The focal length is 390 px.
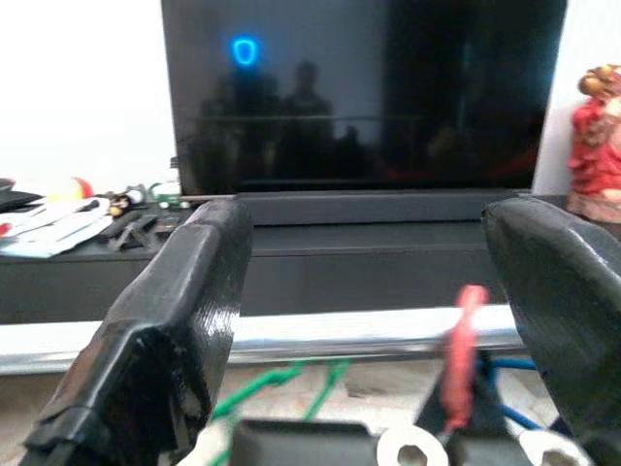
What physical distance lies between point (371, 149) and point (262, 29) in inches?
13.79

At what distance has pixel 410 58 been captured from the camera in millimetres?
842

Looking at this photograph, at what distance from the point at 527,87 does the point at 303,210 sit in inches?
22.89

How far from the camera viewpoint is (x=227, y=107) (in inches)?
34.59

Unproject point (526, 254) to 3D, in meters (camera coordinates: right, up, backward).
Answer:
(0.045, -0.006, -0.081)

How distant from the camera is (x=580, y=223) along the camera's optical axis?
0.248 feet

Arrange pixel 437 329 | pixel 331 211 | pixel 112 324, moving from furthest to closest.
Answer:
pixel 331 211
pixel 437 329
pixel 112 324

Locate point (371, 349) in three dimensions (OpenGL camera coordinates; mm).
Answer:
(24, -49, -154)

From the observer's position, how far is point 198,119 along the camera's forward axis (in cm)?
89.2

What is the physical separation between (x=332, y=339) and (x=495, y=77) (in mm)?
898

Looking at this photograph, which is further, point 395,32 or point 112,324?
point 395,32

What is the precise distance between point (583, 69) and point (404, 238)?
635 millimetres

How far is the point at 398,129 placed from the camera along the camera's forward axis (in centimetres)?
89.3

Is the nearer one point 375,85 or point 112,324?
point 112,324

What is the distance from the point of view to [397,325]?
0.16m

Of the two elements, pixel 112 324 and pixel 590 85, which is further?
pixel 590 85

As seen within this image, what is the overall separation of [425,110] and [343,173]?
0.23 m

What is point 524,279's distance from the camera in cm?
8.3

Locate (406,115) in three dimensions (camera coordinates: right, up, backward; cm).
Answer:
(21.8, 25.3, -88.2)

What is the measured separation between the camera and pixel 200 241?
0.07 m

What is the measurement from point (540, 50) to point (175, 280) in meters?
1.03

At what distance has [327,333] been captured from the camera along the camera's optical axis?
0.506 feet

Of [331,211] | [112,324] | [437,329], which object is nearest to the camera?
[112,324]
